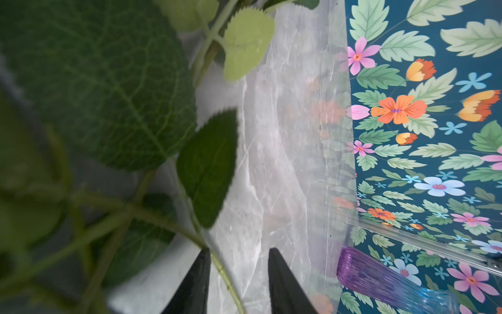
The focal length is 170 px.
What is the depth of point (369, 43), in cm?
28.7
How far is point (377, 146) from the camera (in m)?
0.44
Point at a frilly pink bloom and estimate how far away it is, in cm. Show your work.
Position in the image: (358, 59)
Edge pixels: (357, 40), (369, 67)
Size in the image = √((369 - 357)² + (67 - 40)²) = 30 px
True size ≈ 5.2 cm
Depth = focal length · true size / size in the image = 170 · 5.2 / 30 = 29.5 cm
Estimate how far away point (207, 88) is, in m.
0.10
